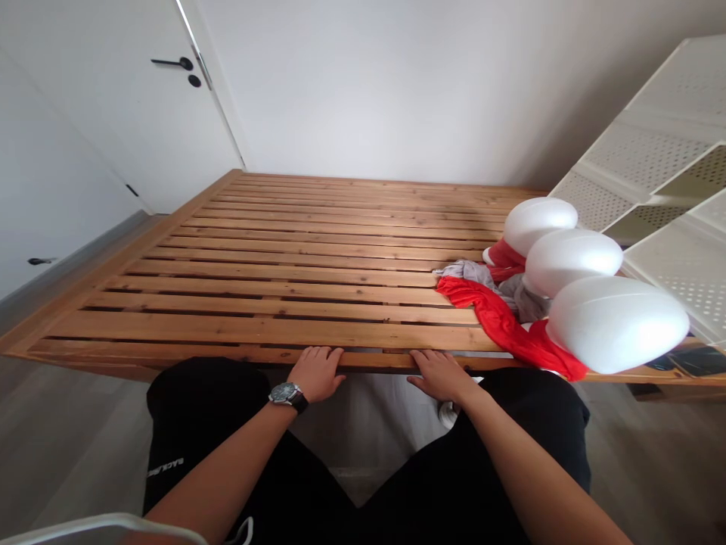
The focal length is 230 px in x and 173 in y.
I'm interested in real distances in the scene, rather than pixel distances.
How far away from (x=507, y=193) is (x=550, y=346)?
1.20m

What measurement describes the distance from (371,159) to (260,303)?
1.24 m

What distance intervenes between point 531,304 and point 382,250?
1.612 ft

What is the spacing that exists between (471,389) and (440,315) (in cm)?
27.0

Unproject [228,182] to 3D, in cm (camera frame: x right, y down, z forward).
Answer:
(-68.6, -61.2, 120.6)

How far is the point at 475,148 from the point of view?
127.9cm

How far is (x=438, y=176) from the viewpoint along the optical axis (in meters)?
1.38

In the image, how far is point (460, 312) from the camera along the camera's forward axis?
65.1cm

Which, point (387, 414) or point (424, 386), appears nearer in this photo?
point (424, 386)

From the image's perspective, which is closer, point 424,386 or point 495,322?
point 424,386

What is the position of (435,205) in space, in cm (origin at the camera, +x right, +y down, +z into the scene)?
(35.0, -42.8, 113.4)

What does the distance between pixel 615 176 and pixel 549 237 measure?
2.155 feet

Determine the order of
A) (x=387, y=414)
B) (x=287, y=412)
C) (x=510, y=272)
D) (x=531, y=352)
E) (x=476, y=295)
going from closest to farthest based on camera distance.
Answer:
(x=287, y=412), (x=531, y=352), (x=476, y=295), (x=510, y=272), (x=387, y=414)

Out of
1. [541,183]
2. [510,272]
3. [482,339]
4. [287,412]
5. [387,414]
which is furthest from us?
[541,183]

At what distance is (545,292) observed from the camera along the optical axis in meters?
0.59

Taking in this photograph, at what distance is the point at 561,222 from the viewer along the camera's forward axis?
622 mm

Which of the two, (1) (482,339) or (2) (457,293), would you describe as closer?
(1) (482,339)

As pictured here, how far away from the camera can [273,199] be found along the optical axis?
3.623ft

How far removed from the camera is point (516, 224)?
68.6cm

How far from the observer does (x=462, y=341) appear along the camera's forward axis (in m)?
0.58

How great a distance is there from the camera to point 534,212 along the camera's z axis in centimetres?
65.1

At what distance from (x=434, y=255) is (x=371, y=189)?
0.66 m

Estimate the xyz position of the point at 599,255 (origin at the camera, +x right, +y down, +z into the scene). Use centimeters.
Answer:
(51.1, -5.0, 50.3)
